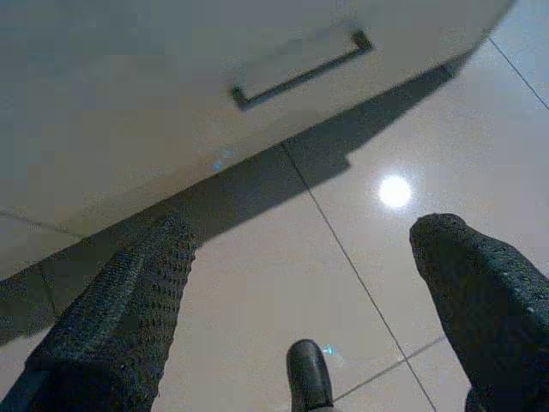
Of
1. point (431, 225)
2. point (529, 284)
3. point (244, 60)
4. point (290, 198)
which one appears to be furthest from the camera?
point (290, 198)

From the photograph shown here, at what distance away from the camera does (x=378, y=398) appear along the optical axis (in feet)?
2.042

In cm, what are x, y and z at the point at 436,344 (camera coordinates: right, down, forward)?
(29.6, 25.7, 64.5)

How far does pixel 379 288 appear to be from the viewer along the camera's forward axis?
67.4 cm

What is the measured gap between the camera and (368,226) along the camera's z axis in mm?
709

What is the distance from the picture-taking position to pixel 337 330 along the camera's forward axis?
0.654m

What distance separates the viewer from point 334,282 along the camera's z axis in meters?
0.679

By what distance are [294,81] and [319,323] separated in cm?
44.1

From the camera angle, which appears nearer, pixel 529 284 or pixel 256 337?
pixel 529 284

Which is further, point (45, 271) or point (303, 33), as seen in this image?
point (45, 271)

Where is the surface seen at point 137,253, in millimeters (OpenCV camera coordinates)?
(-30, 10, 75)

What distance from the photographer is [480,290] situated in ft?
0.224

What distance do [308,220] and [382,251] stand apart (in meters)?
0.159

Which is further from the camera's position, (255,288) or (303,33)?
(255,288)

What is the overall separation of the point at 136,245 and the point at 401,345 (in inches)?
26.47

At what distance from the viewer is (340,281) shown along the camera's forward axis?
680 millimetres

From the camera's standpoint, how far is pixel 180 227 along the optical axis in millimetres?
96

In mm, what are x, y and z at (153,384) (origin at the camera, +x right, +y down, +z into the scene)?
(-25, 37, 72)

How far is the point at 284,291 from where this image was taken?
0.677m

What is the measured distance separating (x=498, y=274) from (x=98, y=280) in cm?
7.6

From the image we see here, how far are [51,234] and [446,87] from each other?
840mm

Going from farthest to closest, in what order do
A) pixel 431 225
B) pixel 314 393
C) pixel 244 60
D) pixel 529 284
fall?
pixel 314 393, pixel 244 60, pixel 431 225, pixel 529 284

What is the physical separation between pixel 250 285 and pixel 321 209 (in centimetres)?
20.9
